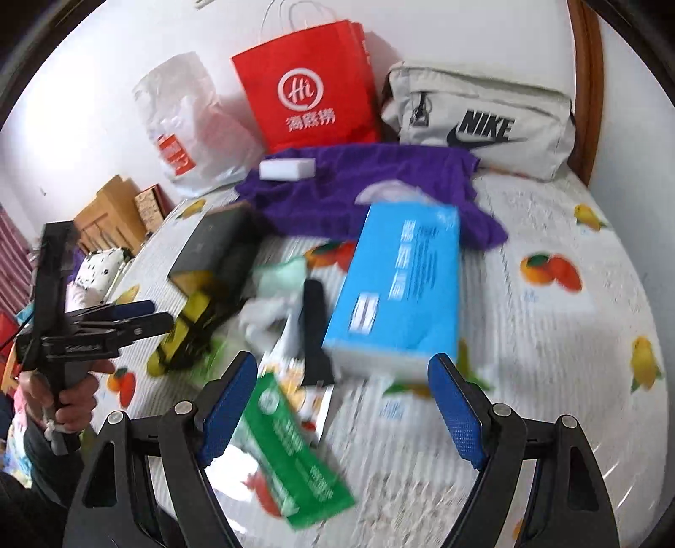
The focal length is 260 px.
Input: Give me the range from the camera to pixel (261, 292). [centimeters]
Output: about 28.6 centimeters
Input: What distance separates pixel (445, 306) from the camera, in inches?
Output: about 6.4 inches
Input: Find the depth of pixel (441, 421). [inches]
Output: about 6.4 inches
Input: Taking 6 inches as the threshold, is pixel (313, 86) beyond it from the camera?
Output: yes
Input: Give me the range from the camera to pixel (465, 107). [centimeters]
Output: about 30.0 centimeters
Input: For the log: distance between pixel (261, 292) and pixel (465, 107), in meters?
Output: about 0.404 meters
